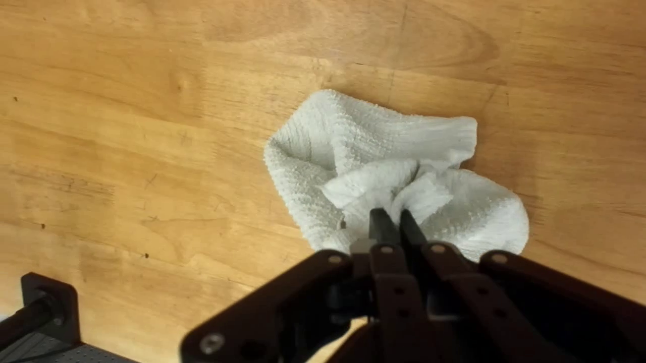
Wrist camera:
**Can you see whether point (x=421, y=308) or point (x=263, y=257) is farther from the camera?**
Point (x=263, y=257).

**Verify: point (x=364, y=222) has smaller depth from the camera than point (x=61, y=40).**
Yes.

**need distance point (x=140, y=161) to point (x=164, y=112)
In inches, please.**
2.4 inches.

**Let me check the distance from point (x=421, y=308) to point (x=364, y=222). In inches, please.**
3.6 inches.

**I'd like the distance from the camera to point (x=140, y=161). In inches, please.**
14.5 inches.

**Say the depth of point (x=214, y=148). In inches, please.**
13.6 inches.

